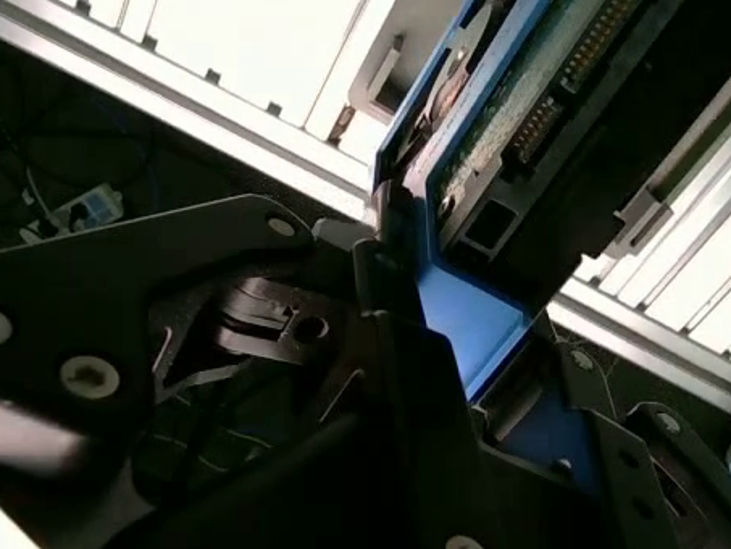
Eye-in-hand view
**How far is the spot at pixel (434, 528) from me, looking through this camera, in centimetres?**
6.6 cm.

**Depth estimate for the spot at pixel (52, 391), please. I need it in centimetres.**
6.6 cm.

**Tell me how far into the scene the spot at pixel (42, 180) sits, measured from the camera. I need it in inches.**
52.9 in.

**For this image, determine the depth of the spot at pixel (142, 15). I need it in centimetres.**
37.2 cm.

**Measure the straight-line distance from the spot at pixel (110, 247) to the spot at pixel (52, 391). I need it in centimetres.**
2.7 cm.

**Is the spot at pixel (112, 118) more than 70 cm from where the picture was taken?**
Yes.

